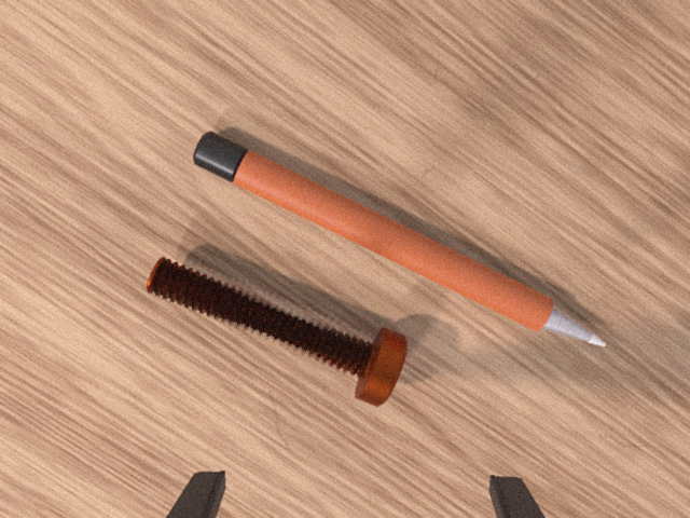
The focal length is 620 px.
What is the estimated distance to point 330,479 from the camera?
0.687ft

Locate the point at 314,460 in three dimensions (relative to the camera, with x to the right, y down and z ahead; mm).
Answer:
(-10, 68, 208)

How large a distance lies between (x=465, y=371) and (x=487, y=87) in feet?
0.28

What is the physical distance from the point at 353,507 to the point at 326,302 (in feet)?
0.24

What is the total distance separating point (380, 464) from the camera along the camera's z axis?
207mm

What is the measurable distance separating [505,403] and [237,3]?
145 mm

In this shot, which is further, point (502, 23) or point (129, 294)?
point (129, 294)

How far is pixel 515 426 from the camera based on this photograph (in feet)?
0.66

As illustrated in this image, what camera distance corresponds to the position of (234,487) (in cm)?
21.2

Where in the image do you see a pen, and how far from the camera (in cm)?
[385, 236], 17.6 cm

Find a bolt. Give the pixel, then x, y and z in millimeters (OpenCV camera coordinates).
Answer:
[329, 345], at (-5, 25, 180)

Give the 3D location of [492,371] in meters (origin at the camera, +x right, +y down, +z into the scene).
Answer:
(0.047, 0.036, 0.196)

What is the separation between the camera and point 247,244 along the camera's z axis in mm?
190

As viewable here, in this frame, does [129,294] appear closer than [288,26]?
No

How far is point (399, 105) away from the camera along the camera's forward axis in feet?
0.58

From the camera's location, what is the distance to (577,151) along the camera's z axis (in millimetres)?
178

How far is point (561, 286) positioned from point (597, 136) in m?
0.04

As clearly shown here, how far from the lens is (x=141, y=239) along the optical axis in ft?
0.63

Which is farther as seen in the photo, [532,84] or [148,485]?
[148,485]
